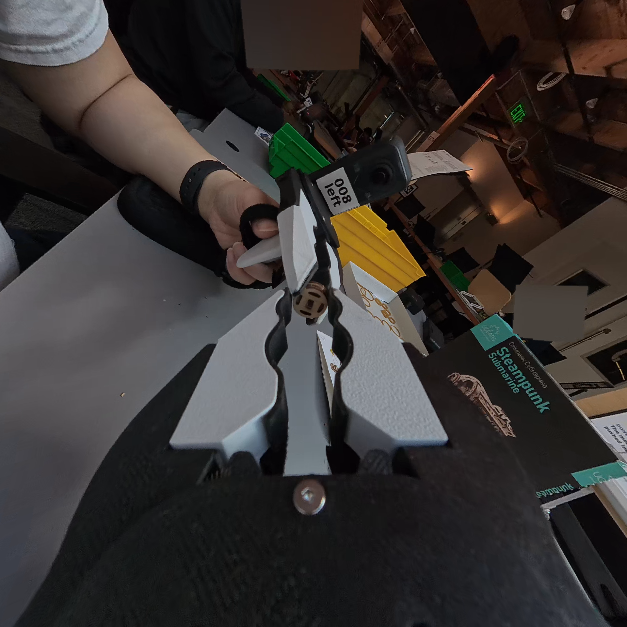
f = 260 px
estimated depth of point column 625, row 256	143.7 inches
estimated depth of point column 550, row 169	187.9 inches
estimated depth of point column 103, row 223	9.4 inches
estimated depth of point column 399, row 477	2.1 inches
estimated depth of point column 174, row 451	2.4 inches
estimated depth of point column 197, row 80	30.3 inches
